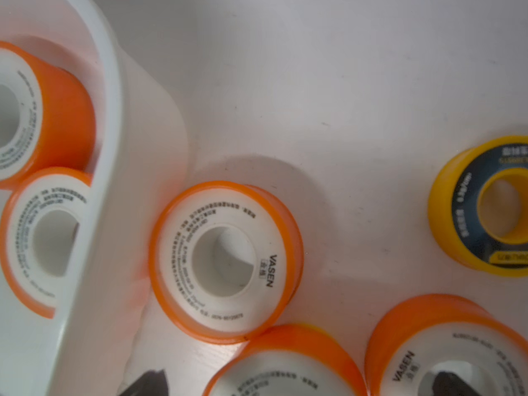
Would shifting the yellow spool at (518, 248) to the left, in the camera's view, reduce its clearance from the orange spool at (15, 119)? yes
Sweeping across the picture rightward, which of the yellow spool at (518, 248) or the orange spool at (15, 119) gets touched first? the orange spool
